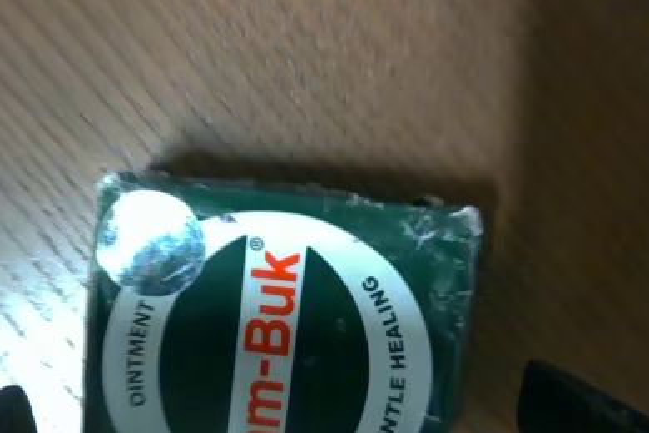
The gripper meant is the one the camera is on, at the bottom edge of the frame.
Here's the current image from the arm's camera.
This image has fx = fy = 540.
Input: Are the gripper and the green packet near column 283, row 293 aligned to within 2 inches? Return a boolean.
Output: True
